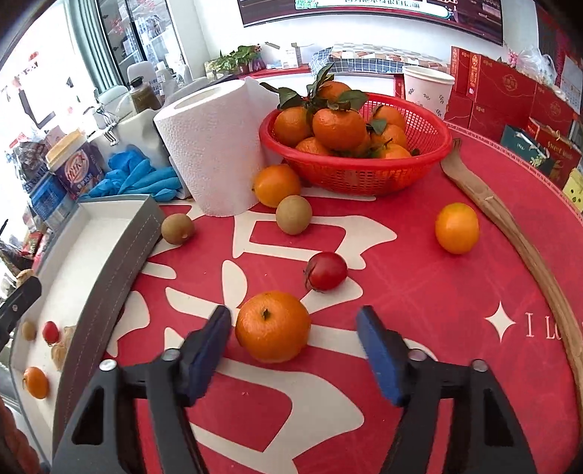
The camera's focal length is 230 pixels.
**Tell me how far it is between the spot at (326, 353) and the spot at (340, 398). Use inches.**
~1.0 in.

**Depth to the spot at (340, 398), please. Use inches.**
~3.7 in.

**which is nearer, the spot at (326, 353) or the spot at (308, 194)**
The spot at (326, 353).

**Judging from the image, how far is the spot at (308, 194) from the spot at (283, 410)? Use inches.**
~6.3 in.

